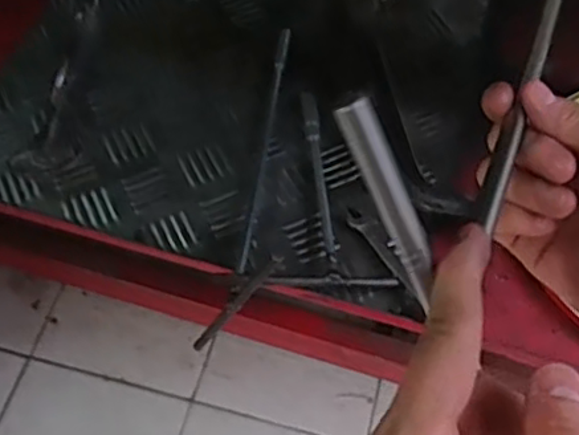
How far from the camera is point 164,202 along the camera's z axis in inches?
23.14

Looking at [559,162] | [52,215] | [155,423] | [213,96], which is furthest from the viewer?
[155,423]

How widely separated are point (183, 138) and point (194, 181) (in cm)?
4.4

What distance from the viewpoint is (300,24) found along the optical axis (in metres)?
0.683

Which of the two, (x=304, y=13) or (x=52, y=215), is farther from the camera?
(x=304, y=13)

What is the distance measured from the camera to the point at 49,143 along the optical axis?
0.463 metres

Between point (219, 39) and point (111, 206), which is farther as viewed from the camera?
point (219, 39)

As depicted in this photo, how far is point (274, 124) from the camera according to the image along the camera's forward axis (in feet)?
2.034

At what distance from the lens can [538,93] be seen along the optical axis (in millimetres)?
325

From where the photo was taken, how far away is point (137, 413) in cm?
83.2

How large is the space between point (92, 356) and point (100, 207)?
0.337m

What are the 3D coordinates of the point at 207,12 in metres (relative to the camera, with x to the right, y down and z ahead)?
(-0.079, -0.196, 0.709)

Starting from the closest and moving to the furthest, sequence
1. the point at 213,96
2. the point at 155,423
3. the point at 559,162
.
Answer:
1. the point at 559,162
2. the point at 213,96
3. the point at 155,423

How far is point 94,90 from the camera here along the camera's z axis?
0.653 metres

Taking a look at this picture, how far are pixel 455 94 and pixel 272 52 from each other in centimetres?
16.7

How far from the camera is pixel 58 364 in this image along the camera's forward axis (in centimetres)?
86.4

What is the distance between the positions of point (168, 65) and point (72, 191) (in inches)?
6.13

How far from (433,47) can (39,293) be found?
0.558 metres

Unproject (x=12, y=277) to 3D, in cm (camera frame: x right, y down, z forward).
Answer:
(-34.5, 7.5, 92.6)

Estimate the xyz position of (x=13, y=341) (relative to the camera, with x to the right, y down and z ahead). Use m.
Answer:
(-0.327, 0.147, 0.883)

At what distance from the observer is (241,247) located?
55.3 cm

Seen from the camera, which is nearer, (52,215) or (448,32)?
(52,215)

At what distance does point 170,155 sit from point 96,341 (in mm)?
355
